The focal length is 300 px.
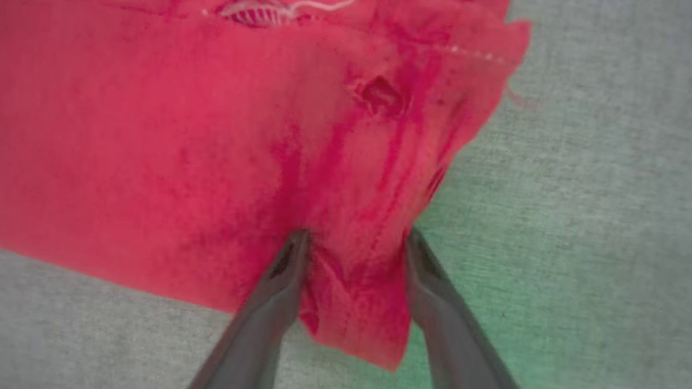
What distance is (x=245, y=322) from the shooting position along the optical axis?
0.07 metres

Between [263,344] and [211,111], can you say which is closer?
[263,344]

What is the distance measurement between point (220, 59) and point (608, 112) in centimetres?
12.0

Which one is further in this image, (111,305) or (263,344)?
(111,305)

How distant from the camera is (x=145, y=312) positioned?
0.10 meters

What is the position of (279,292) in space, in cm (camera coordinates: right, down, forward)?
(-1.7, 2.5, 7.6)

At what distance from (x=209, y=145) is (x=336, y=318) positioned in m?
0.07

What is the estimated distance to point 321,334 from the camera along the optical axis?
0.323 feet

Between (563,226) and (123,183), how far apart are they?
142mm

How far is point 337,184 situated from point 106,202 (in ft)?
0.26

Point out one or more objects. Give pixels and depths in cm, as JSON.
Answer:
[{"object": "garment", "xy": [140, 119], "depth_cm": 9.4}]

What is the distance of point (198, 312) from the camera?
10.3 centimetres

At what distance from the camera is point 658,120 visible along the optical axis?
3.36 inches

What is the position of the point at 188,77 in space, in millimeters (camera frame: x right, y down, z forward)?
(-49, -37, 91)

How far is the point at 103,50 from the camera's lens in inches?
3.64

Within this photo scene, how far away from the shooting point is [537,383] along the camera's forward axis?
0.313ft

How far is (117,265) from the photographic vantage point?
103mm
